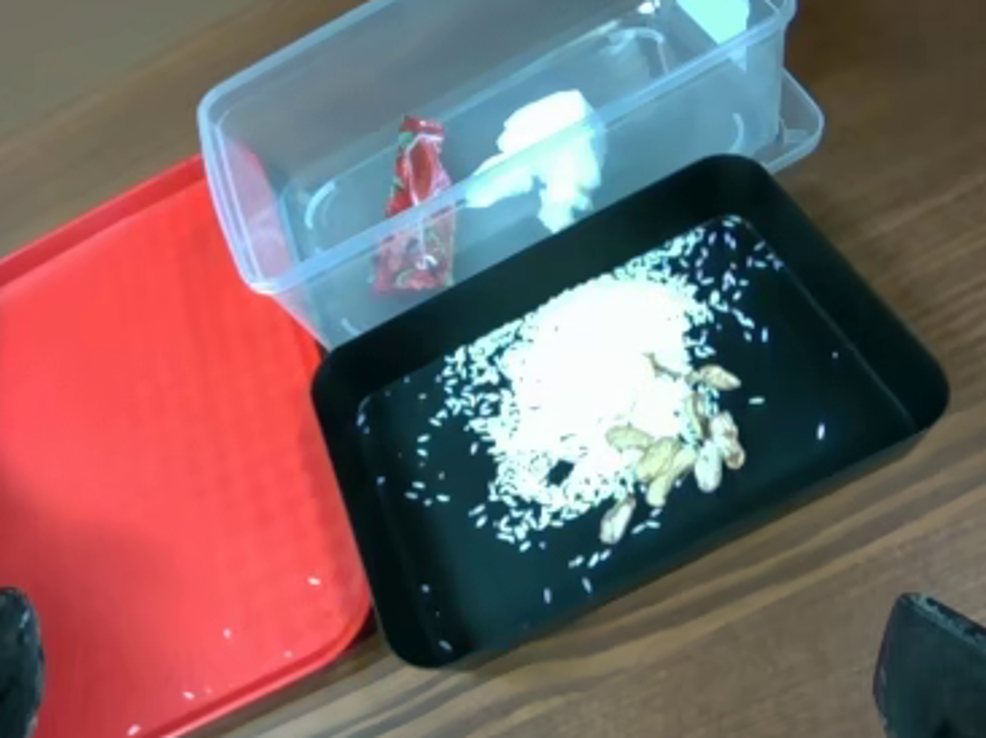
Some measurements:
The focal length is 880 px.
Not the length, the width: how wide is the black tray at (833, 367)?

0.183 meters

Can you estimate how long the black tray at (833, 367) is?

0.270 meters

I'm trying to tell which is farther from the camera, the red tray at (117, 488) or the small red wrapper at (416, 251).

the red tray

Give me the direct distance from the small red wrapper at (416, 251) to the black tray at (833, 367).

0.214 meters

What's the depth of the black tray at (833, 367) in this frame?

0.422 meters

